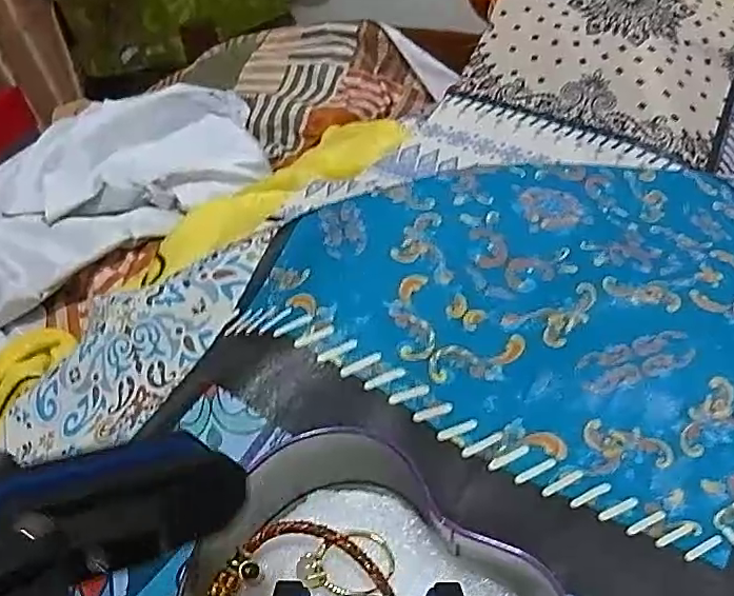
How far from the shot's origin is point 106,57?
4.948ft

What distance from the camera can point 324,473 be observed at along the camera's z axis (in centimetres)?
17.8

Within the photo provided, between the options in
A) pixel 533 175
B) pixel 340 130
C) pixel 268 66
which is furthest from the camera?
pixel 268 66

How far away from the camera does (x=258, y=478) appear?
0.17m

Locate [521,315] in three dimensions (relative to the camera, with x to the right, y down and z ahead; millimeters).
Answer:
(59, 5, 246)

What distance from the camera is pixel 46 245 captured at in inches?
24.28

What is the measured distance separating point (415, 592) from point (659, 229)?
0.715ft

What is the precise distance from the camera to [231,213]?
0.43 m

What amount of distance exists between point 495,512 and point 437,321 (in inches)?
3.05

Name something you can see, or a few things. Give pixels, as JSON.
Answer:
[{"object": "thin gold hoop", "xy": [353, 565]}]

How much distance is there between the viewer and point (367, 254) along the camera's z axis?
0.26 meters

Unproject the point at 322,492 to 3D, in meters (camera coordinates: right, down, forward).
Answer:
(-0.013, 0.055, 0.179)

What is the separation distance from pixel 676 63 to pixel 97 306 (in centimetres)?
45.8

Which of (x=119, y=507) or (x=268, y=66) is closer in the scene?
(x=119, y=507)

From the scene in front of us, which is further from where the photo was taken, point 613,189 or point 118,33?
point 118,33

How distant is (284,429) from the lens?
21.5 cm

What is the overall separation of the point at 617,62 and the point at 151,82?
128.8cm

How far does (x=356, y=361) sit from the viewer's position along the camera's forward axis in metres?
0.23
